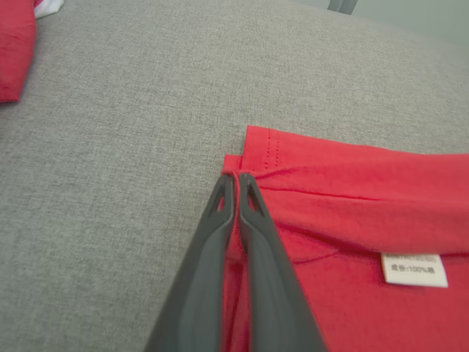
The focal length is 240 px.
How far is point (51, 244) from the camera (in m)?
0.104
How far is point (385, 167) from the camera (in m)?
0.127
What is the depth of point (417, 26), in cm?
60.8
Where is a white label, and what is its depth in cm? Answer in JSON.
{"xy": [414, 270], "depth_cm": 10.6}
